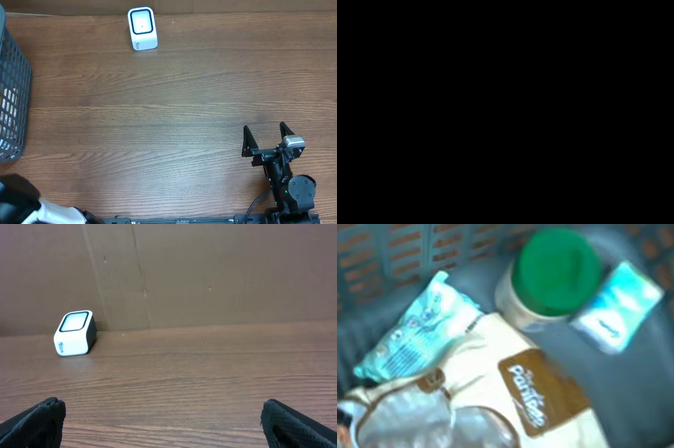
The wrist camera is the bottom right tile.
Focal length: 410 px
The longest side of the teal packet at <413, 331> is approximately 111 mm.
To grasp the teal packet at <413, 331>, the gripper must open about 47 mm.
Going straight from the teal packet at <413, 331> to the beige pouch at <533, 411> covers 122 mm.
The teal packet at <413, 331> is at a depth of 353 mm.
